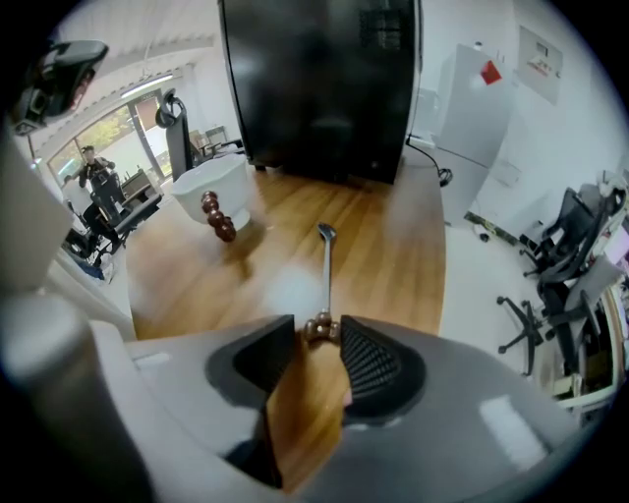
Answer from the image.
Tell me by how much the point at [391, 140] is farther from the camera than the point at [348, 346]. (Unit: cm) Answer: 6
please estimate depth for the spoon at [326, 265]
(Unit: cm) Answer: 15
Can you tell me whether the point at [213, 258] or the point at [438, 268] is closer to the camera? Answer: point at [438, 268]
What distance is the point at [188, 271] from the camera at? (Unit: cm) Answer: 16
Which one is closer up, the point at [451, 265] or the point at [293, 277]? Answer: point at [293, 277]
